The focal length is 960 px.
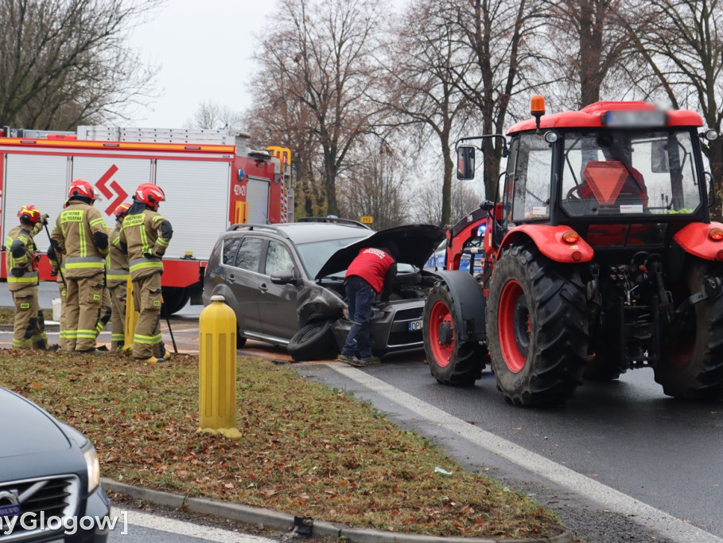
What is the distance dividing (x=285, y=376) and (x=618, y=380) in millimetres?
3585

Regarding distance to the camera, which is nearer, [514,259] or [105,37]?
[514,259]

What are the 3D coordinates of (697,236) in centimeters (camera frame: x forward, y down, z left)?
(821, -30, -288)

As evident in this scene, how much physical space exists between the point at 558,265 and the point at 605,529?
136 inches

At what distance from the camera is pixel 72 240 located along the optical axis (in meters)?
11.8

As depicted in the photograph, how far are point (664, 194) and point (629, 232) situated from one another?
19.1 inches

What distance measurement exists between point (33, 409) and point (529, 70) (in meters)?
25.3

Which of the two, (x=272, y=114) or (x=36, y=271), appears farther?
(x=272, y=114)

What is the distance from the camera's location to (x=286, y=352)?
543 inches

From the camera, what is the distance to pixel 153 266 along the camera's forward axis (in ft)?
36.6

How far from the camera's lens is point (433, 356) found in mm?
10206

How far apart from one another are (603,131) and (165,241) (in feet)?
16.5

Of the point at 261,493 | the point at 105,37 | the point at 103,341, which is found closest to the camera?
the point at 261,493

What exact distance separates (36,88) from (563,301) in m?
24.2

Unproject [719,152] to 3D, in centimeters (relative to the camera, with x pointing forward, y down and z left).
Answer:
(2551, -316, -952)

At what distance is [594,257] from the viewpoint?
8.52 m

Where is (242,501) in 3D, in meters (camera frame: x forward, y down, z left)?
(5.34, 1.27, 0.66)

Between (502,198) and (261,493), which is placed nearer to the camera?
(261,493)

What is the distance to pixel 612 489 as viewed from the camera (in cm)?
583

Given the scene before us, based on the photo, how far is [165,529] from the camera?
16.6ft

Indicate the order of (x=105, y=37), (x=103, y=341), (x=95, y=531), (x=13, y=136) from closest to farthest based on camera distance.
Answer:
(x=95, y=531) < (x=103, y=341) < (x=13, y=136) < (x=105, y=37)

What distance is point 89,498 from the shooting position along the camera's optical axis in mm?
3924

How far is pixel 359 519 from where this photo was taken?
498 cm
